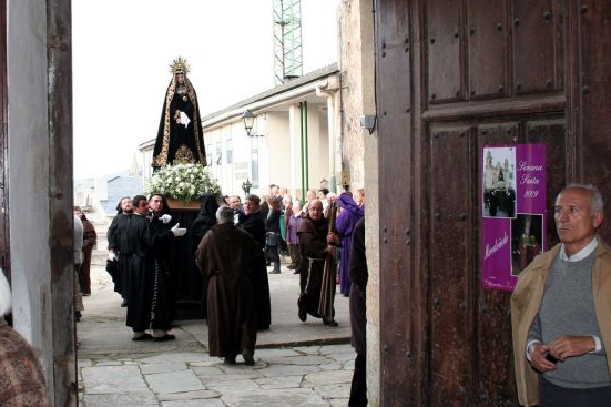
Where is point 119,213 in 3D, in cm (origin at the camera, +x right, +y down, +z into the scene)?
(-295, 16, 1491)

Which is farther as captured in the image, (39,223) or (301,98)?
(301,98)

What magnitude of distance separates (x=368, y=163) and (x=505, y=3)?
1.53 metres

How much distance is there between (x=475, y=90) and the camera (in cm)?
507

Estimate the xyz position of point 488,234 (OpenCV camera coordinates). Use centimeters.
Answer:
(97, 16, 500)

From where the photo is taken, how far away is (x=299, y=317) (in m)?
12.9

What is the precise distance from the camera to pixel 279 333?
1203 cm

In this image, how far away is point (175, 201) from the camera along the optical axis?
1345 centimetres

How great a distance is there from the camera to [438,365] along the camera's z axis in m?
5.34

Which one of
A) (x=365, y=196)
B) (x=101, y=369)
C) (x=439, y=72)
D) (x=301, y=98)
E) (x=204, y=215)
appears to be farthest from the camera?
(x=301, y=98)

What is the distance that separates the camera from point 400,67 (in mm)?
5526

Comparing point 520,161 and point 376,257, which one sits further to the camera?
point 376,257

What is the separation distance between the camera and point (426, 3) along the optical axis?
5367 millimetres

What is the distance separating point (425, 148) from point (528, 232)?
0.85 m

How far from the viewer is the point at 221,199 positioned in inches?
541

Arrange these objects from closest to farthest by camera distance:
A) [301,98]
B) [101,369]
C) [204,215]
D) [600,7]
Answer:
[600,7] < [101,369] < [204,215] < [301,98]

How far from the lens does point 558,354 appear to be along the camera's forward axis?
4.09 metres

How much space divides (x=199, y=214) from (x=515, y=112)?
349 inches

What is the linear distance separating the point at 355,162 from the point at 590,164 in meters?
13.8

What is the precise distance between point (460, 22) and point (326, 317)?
7.79 m

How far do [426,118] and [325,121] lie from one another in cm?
2230

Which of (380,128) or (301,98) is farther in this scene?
(301,98)

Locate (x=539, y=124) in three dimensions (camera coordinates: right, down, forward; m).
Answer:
(1.19, -0.40, 4.79)
